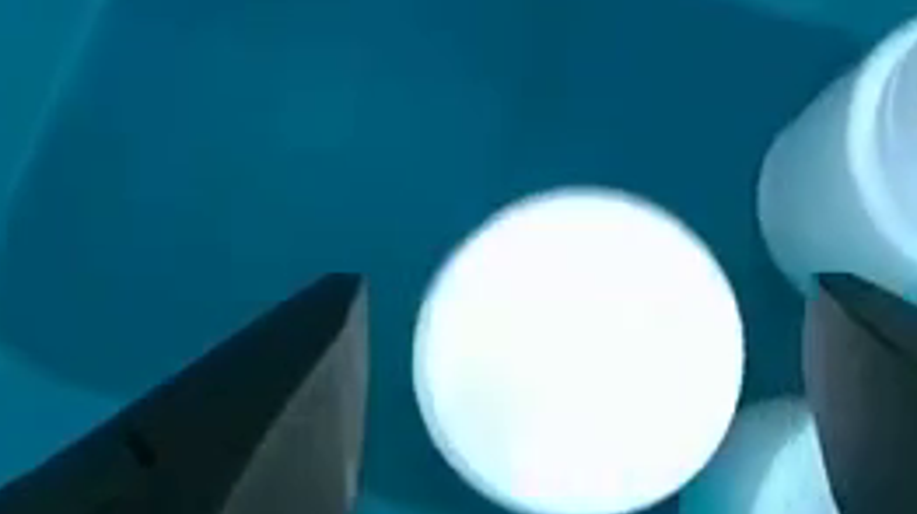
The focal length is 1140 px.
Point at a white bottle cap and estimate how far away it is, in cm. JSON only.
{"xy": [582, 358], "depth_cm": 12.7}
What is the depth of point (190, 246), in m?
0.199
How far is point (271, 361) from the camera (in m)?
0.086
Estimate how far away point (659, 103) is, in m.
0.208
